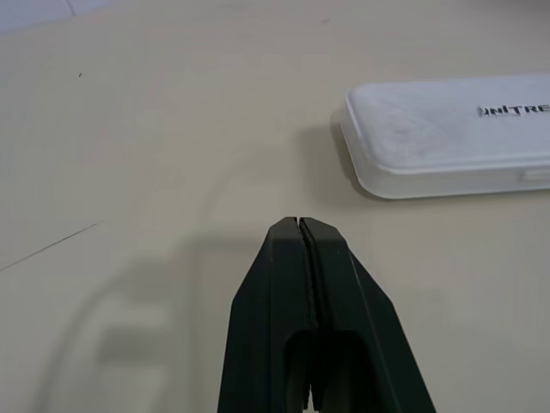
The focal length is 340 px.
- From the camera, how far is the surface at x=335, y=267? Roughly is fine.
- Looks like 7 cm.
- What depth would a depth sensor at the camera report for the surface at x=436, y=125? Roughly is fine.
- I'd estimate 18 cm.
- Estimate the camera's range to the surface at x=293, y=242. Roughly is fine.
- Around 8 cm.
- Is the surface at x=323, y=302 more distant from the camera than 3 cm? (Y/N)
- Y
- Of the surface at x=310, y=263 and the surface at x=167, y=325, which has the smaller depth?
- I'd say the surface at x=310, y=263.
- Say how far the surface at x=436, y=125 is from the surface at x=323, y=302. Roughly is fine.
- They're about 15 cm apart.
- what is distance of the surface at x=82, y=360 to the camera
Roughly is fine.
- About 15 cm.
